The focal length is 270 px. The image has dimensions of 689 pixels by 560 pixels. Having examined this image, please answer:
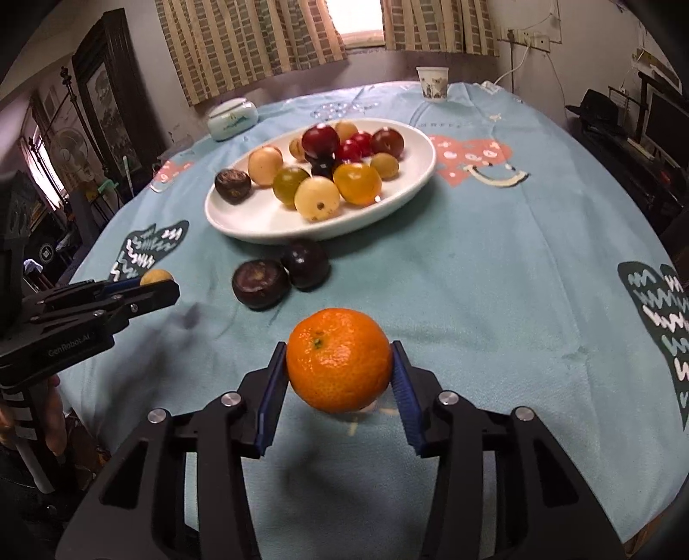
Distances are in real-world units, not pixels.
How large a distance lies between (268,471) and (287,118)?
2.177 ft

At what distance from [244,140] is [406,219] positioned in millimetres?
470

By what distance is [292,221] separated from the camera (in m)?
0.241

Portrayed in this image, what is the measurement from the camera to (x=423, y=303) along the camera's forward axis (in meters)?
0.164

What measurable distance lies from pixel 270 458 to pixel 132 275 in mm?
295

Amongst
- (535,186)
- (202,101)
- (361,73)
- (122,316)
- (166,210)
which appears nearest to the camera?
(122,316)

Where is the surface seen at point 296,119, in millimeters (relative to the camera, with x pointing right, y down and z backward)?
(-102, -369, -518)

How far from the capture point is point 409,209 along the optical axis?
0.228 m

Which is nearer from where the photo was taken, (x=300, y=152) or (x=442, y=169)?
(x=442, y=169)

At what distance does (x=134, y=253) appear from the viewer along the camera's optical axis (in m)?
0.297

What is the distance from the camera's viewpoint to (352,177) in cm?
21.2

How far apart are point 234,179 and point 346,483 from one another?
0.302m

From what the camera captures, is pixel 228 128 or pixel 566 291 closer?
pixel 566 291

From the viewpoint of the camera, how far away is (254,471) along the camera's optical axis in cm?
11.0

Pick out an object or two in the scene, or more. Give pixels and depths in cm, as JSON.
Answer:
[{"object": "tangerine", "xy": [339, 359], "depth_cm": 9.4}, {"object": "yellow fruit", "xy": [155, 277], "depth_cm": 15.6}]

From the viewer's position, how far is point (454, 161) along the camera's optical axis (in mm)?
269

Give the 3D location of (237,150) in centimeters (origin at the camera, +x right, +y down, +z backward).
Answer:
(-20.8, -26.2, -45.6)

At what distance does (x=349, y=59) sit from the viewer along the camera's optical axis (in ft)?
2.890
